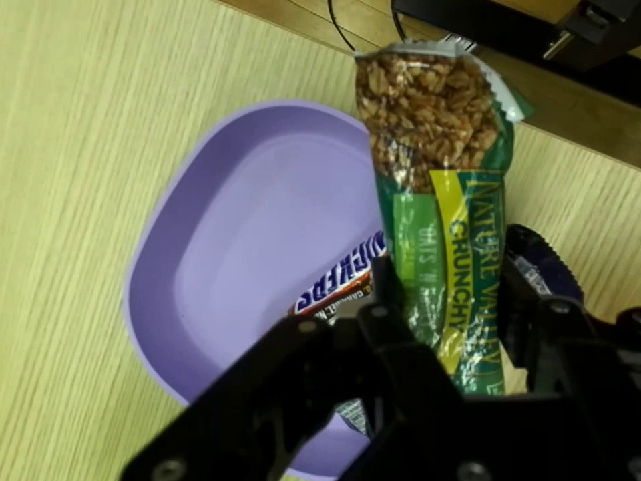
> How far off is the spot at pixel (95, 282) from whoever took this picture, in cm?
Depth: 31.0 cm.
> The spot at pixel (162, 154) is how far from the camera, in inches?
Maybe 11.2 in.
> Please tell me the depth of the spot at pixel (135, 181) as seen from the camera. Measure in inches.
Looks like 11.5 in.
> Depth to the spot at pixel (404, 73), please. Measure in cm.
It's roughly 14.2 cm from the lens.
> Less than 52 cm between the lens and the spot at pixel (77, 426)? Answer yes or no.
Yes.
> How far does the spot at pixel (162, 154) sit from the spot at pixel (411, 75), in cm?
I get 18.5 cm.
